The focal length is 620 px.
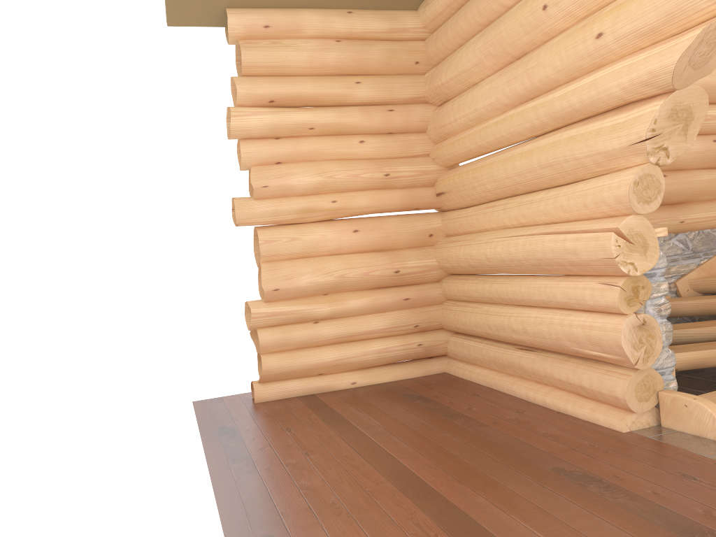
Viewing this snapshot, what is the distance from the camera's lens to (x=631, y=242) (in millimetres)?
4655

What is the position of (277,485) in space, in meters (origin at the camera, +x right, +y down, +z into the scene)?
(-0.56, 1.51, 4.30)

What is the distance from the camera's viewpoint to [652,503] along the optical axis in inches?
136

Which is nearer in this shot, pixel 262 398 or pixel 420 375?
pixel 262 398

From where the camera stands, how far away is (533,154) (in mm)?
5567

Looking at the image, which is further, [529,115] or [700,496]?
[529,115]

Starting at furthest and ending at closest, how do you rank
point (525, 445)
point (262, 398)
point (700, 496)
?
1. point (262, 398)
2. point (525, 445)
3. point (700, 496)

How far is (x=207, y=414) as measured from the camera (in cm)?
660

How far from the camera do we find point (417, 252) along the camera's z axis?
7.49m

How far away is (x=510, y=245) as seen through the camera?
5826 millimetres

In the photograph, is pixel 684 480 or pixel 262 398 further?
pixel 262 398

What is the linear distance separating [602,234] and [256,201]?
3766 mm

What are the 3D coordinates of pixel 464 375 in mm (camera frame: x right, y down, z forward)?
(1218, 1218, 7083)

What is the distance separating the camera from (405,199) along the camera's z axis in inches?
294

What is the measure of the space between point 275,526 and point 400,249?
172 inches

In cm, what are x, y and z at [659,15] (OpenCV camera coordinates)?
(195, -164, 401)

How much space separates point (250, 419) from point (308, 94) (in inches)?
142

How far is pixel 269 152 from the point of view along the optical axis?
6927 mm

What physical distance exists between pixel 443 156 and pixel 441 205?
25.2 inches

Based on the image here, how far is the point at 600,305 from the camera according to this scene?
4.82 meters

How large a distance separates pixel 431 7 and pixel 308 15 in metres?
1.41

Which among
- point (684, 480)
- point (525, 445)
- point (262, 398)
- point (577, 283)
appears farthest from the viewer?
point (262, 398)

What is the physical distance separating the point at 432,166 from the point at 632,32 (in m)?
3.39
